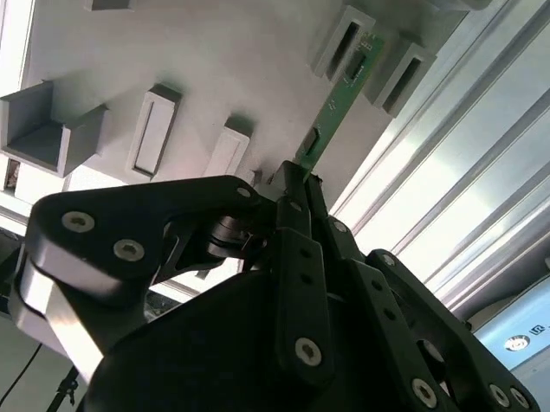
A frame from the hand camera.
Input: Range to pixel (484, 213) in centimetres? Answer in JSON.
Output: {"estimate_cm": 24.4}
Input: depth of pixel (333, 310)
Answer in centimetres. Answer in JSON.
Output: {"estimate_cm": 9.1}
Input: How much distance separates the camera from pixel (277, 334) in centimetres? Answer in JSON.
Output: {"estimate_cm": 6.5}
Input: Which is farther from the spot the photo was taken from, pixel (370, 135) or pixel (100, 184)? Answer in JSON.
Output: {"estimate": "pixel (100, 184)"}
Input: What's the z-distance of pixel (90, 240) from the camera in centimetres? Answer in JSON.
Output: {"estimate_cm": 7.2}
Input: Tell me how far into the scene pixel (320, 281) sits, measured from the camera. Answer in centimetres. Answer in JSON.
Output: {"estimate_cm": 8.6}
